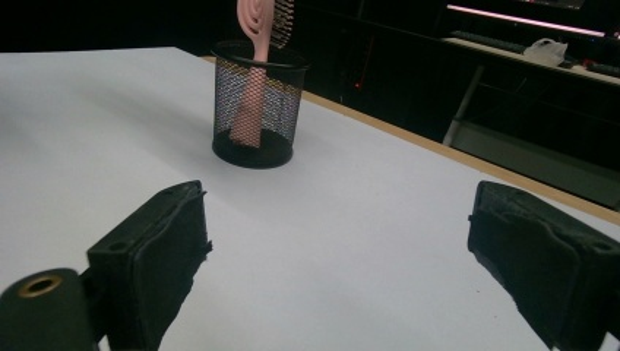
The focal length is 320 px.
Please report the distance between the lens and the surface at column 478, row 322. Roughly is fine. 0.20 m
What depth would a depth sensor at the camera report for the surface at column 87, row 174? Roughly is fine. 0.25 m
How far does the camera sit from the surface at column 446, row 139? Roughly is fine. 1.67 m
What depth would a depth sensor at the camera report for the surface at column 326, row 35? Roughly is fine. 1.53 m
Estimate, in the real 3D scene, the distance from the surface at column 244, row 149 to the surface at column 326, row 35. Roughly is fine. 1.40 m
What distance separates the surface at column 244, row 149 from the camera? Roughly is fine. 0.30 m
